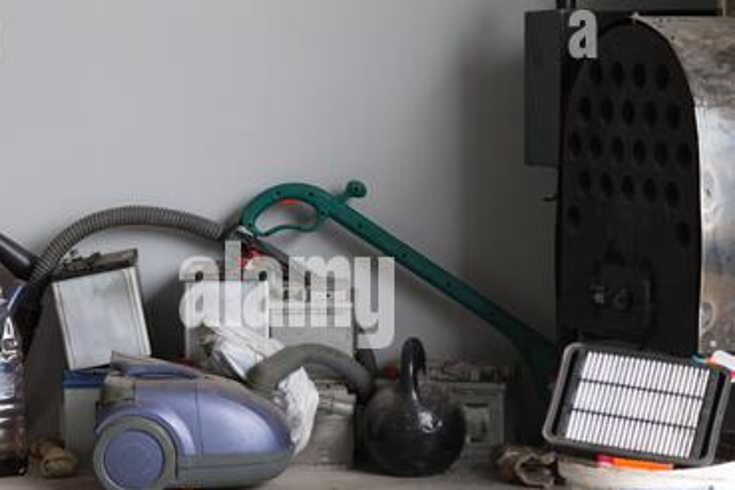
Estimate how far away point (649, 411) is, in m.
2.861
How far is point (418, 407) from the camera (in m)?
3.850
